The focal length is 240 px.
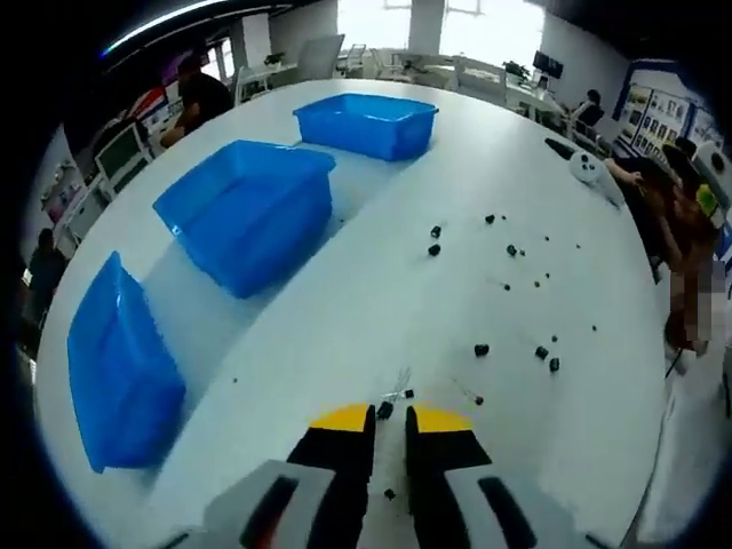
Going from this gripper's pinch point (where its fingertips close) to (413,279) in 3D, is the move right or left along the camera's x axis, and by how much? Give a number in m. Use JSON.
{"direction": "right", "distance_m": 0.023}

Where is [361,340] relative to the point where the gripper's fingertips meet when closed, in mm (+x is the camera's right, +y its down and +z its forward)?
(-11, -25, 20)

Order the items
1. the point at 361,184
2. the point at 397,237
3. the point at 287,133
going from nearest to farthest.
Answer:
the point at 397,237
the point at 361,184
the point at 287,133

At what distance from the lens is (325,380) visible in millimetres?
131

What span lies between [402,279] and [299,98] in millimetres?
652

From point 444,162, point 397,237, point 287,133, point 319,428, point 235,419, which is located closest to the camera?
point 319,428

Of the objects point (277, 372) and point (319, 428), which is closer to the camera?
point (319, 428)

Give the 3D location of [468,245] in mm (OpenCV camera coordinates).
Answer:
(69, -43, 185)

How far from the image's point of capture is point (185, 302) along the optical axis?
15.2cm

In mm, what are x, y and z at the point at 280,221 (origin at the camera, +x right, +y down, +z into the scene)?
(-68, -51, 144)

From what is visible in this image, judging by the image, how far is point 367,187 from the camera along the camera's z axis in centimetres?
22.0

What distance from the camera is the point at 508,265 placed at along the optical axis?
0.580 feet

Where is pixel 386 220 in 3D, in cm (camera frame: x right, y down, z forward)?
(0.2, -6.5, 19.6)

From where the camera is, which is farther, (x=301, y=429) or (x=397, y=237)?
(x=397, y=237)

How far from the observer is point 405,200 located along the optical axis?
210mm

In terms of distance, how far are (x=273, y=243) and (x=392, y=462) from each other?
0.15 metres

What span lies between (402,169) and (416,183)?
0.101 feet

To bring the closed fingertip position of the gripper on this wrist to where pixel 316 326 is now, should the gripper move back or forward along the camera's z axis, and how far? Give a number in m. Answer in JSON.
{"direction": "forward", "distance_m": 0.023}

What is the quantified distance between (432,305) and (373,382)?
0.206 ft

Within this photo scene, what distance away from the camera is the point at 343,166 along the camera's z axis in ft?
0.79

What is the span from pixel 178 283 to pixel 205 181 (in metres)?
0.12

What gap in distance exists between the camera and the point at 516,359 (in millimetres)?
139

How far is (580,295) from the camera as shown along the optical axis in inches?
6.54

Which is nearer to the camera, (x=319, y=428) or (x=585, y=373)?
(x=319, y=428)

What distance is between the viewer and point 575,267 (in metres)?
0.18

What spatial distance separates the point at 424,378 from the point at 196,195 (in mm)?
284

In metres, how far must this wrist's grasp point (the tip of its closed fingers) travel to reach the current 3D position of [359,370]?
0.02
